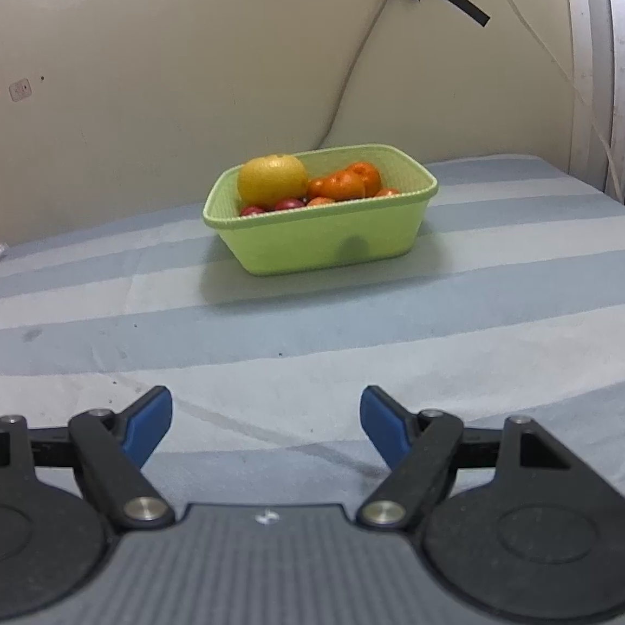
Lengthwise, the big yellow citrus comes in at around 6.6 centimetres.
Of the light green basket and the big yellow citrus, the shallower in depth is the light green basket.
